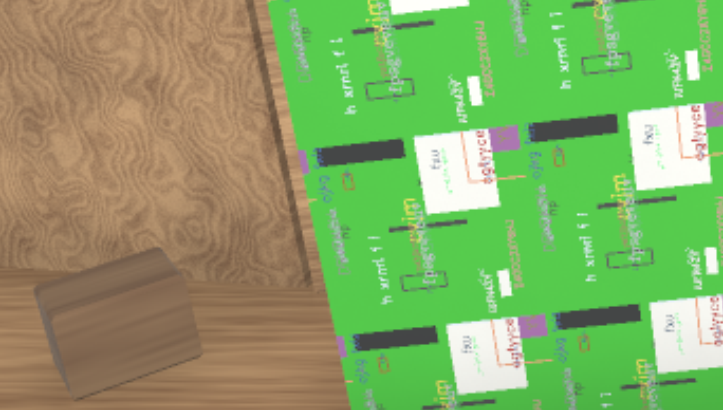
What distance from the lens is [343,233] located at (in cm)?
40.8

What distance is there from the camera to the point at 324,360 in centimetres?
49.4

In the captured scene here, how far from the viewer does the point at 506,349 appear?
1.370ft

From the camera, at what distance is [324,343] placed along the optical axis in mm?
504

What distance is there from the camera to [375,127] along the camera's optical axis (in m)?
0.395

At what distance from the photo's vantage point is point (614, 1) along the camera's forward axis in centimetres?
37.3

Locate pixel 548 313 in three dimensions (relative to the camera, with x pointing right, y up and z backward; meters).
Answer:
(0.050, -0.029, -0.411)

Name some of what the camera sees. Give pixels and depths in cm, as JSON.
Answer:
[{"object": "block", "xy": [119, 322], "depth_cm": 49.5}]

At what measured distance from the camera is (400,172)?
0.399m

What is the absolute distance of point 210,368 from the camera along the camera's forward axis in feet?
1.650

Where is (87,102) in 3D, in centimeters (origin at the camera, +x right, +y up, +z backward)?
(-9.5, 3.6, -55.1)
